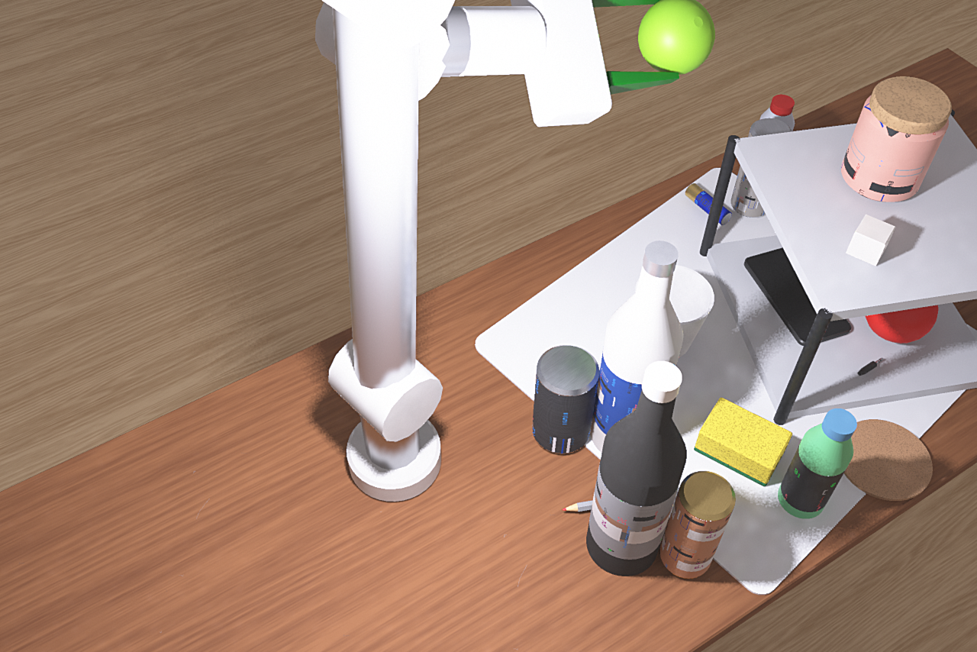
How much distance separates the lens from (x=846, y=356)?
1.178 metres

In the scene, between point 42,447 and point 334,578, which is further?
point 42,447

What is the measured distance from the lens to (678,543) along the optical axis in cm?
96.9

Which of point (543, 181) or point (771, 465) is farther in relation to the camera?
point (543, 181)

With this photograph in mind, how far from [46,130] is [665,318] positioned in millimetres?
2174

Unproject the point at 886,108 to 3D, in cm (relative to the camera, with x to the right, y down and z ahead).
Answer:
(40.7, -22.2, 101.3)

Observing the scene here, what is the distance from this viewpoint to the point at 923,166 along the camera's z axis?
1.046 metres

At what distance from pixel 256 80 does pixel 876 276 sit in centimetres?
209.1

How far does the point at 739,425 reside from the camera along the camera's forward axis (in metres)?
1.086

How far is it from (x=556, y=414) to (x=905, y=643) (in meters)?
1.076

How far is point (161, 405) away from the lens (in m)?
2.054

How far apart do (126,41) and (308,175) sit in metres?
0.805

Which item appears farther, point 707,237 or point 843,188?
point 707,237

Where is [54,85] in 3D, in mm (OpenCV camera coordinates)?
(-1185, -658, 2705)

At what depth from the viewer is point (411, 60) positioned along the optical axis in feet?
2.261

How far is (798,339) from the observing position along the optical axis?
1.185 meters

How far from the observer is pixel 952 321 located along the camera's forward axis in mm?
1213
